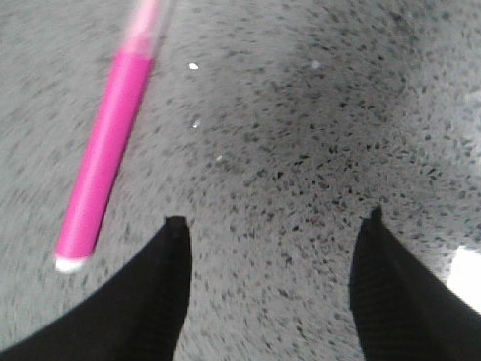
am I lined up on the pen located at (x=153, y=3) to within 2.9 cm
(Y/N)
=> N.
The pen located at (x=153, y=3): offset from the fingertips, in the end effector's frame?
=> 5.0 cm to the left, 4.3 cm up, 11.7 cm forward.
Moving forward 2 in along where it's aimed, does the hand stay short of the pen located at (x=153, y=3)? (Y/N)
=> Y.
